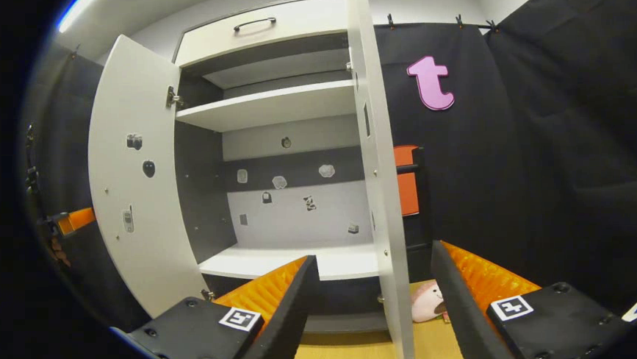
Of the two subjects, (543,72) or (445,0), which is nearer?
(543,72)

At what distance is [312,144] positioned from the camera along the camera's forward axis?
62.0 centimetres

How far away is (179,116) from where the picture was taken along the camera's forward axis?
0.439 meters

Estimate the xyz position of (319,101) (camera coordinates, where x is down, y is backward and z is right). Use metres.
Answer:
(-0.173, -0.443, -0.003)

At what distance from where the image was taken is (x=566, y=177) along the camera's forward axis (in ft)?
1.574

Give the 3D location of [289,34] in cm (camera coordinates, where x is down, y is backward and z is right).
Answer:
(-32.7, -39.5, -7.5)

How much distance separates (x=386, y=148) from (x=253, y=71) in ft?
1.685

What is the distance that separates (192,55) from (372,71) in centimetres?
49.0

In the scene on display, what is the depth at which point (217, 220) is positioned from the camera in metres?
0.593

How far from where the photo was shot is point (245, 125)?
573 millimetres

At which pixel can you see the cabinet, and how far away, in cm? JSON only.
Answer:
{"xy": [278, 104], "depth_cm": 44.4}

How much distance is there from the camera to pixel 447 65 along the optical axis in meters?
0.691

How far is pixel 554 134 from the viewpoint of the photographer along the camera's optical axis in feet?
1.683

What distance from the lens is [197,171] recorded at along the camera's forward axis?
0.533 meters

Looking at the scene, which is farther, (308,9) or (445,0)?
(445,0)

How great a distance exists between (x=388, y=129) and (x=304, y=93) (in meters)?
0.268

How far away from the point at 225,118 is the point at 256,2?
5.429ft

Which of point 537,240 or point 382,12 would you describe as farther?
point 382,12
